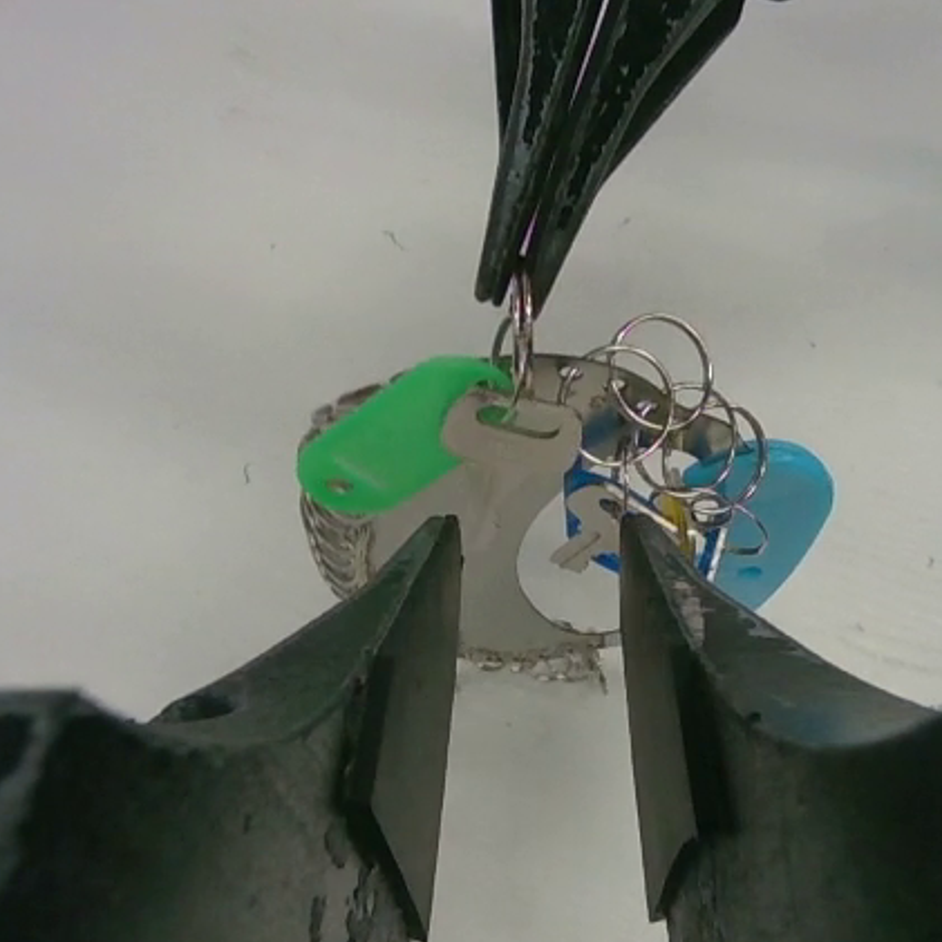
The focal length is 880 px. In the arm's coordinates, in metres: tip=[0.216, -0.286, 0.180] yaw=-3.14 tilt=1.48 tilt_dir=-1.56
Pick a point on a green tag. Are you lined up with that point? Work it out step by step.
Green tag: at (381, 455)
Where the gripper would land if it went straight down: (573, 763)
Error right in the picture ~ -0.029 m
Error up in the picture ~ 0.017 m
Picture right, in the arm's axes = (cos(yaw), sin(yaw)) = (cos(-3.14), sin(-3.14)) = (-1.000, -0.002)
Picture up, in the arm's axes = (-sin(yaw), cos(yaw)) = (0.002, -1.000)
Move = error right * picture right + error up * picture up = -0.029 * (-1.000, -0.002) + 0.017 * (0.002, -1.000) = (0.029, -0.017) m
Goal = tip + move = (0.216, -0.286) + (0.029, -0.017) = (0.245, -0.303) m
Length of the move = sqrt(0.029**2 + (-0.017)**2) = 0.034 m
Lined up (within 0.02 m)? 0.034 >= 0.02, so no
